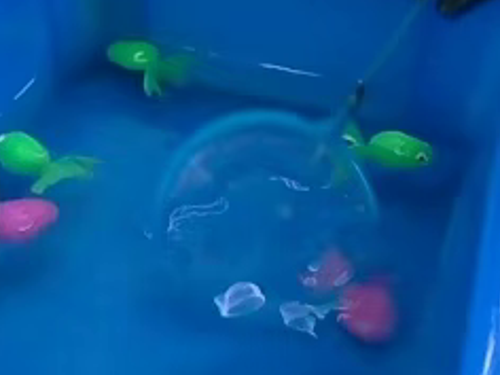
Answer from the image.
1. Suppose a camera move to centre the pink fish is too large. Which side of centre will the pink fish end up on, left or right? Format: JSON
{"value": "left"}
2. Say the pink fish is blown leftward. Does it drift toward the middle or the edge of the image? Format: JSON
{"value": "the middle"}
